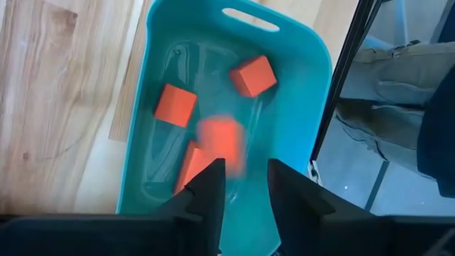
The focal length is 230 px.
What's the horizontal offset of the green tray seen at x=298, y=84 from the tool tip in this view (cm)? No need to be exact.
right 5 cm
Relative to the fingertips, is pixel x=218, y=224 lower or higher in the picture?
lower
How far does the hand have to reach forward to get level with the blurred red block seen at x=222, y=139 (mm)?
134 mm
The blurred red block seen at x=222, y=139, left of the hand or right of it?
left
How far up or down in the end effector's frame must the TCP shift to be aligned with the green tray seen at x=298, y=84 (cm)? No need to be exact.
up 2 cm
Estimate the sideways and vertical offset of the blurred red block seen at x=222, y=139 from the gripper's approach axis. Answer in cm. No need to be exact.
left 2 cm, down 4 cm
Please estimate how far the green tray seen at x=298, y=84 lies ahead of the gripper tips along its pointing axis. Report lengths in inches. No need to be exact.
5 in
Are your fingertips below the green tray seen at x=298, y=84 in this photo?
yes
